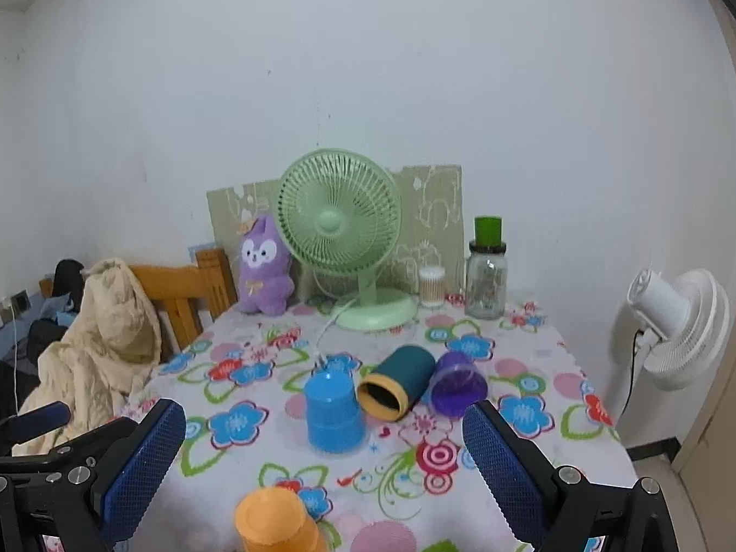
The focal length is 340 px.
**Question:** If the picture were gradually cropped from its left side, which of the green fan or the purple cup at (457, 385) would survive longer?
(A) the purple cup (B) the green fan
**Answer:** (A) the purple cup

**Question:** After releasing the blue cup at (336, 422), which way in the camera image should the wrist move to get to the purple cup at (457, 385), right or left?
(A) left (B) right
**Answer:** (B) right

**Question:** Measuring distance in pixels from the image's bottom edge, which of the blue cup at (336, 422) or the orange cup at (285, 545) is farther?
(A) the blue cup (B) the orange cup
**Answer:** (A) the blue cup

